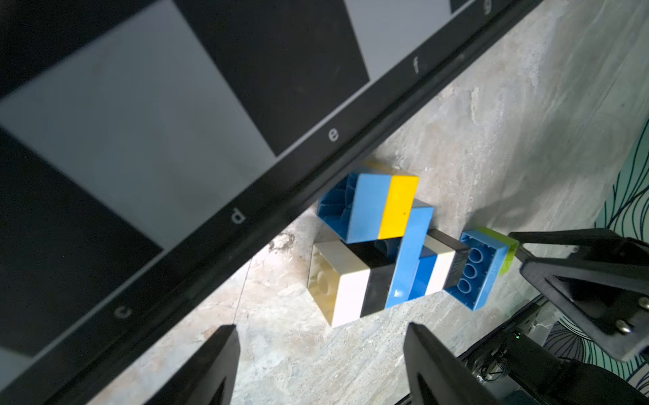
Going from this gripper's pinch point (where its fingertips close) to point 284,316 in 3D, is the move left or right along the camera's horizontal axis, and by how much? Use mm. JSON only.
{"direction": "left", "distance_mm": 23}

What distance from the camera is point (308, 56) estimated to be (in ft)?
0.209

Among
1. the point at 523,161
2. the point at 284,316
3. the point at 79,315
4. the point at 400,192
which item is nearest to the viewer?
the point at 79,315

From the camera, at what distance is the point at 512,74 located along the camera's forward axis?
17.1 centimetres

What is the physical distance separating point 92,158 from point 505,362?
0.527 metres

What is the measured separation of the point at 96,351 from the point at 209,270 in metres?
0.036

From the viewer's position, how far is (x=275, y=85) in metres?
0.063

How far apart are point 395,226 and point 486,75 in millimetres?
129

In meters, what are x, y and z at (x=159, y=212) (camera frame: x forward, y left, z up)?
(0.060, 0.042, -0.002)

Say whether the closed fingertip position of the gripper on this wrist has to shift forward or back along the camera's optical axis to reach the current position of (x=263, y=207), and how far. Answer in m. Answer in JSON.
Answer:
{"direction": "back", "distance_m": 0.023}

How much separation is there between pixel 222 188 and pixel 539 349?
20.09 inches

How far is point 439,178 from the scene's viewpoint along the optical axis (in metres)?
0.173

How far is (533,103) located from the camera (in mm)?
198

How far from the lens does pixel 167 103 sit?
0.053 metres

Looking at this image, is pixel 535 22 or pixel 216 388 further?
pixel 535 22

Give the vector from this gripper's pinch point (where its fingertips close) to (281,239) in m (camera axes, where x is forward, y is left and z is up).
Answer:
(0.033, 0.022, 0.033)

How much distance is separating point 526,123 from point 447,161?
0.337 feet

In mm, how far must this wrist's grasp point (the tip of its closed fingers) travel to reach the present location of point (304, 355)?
93

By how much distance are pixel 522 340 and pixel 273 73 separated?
20.15 inches

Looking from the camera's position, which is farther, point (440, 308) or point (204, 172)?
point (440, 308)

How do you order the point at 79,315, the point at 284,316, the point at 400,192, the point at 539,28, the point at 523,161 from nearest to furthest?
the point at 79,315
the point at 400,192
the point at 284,316
the point at 539,28
the point at 523,161

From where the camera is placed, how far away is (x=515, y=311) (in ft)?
1.275

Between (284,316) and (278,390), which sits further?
(278,390)

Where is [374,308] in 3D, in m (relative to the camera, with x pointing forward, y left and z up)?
(0.136, -0.032, -0.057)

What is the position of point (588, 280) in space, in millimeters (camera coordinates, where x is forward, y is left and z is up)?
(175, -208, -53)

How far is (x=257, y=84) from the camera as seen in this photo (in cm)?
6.0

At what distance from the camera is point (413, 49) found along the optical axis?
0.078m
